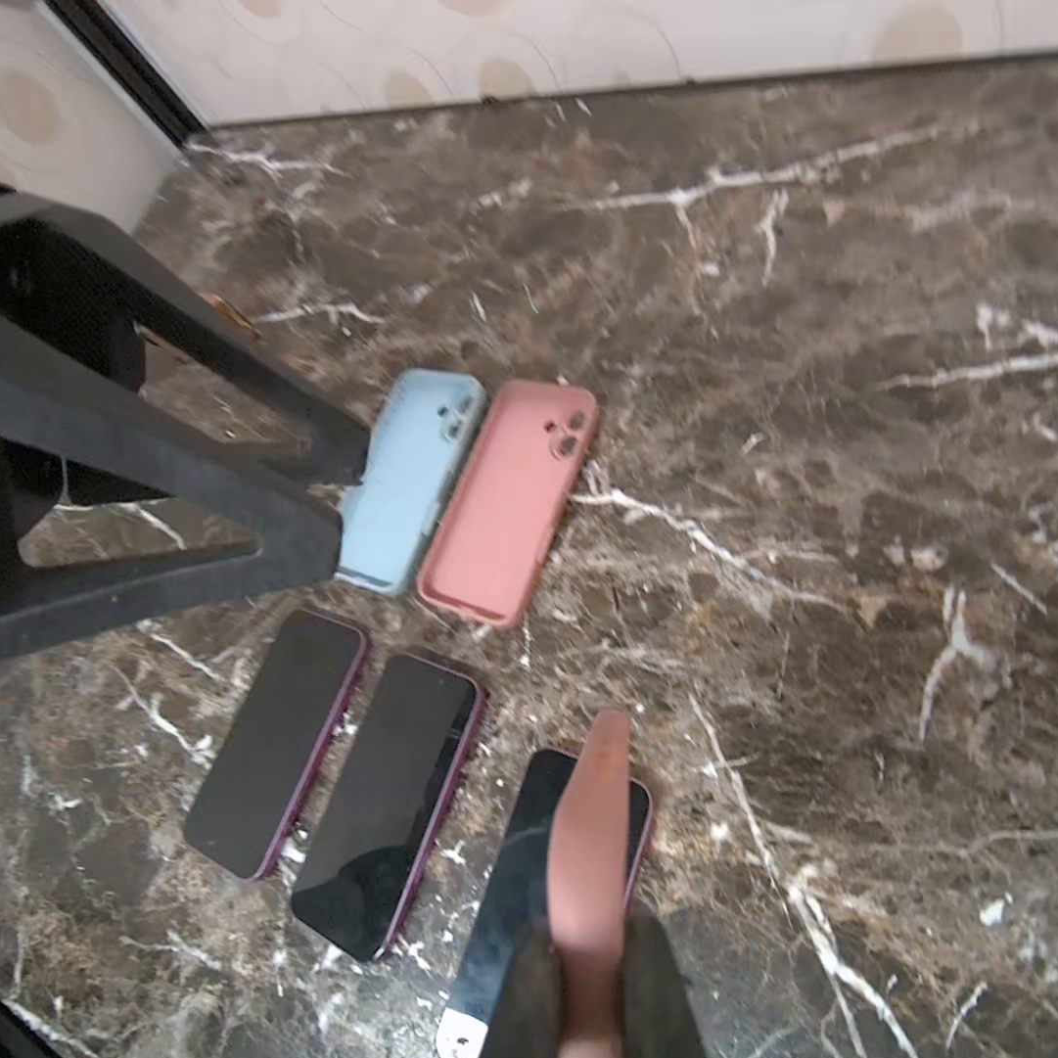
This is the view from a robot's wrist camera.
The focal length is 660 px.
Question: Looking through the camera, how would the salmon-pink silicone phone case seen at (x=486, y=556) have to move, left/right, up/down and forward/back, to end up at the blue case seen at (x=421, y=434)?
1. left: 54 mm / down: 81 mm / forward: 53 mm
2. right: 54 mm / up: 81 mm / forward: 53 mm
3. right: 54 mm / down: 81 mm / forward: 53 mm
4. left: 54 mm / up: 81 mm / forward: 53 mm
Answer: 4. left: 54 mm / up: 81 mm / forward: 53 mm

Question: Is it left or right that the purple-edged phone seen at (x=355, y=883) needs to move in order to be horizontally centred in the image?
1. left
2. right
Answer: 2. right

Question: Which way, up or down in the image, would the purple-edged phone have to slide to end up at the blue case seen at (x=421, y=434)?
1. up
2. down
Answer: 1. up

